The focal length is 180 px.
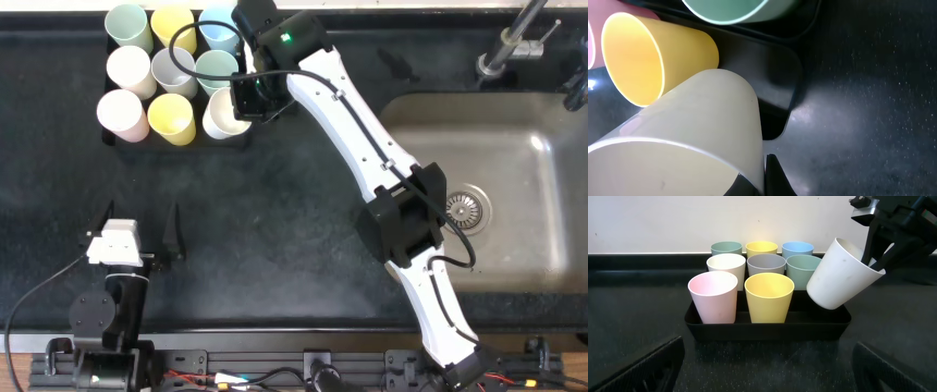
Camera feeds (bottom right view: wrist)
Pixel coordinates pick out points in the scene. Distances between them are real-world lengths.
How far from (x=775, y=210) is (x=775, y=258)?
5.88 inches

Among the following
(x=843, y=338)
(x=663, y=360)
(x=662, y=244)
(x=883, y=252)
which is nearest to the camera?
(x=663, y=360)

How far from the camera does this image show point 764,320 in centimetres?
26.8

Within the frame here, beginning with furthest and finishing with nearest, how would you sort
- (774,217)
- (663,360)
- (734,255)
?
1. (774,217)
2. (734,255)
3. (663,360)

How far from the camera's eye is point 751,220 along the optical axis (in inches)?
17.43

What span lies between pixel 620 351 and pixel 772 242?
1.290 ft

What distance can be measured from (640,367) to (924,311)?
0.482m

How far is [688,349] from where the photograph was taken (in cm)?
27.5

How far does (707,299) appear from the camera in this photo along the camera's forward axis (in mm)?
244

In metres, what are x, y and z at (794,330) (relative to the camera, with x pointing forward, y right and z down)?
(0.272, 0.055, 0.056)

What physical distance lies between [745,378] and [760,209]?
14.79 inches

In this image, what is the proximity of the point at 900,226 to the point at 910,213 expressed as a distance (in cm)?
1.4

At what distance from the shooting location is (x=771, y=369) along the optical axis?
0.808 ft

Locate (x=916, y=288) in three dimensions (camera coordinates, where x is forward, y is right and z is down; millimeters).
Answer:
(436, 394, -15)

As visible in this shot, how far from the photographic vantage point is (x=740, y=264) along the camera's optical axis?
1.171 ft

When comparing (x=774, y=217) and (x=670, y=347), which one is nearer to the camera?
(x=670, y=347)

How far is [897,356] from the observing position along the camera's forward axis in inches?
10.44

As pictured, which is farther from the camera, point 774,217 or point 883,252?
point 774,217

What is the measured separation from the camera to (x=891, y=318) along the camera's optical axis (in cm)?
34.0

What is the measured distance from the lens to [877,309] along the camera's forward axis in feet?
1.192

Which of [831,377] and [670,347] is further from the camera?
[831,377]

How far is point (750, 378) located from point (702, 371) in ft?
0.224

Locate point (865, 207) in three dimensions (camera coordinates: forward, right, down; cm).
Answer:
(24.8, 15.1, -12.3)
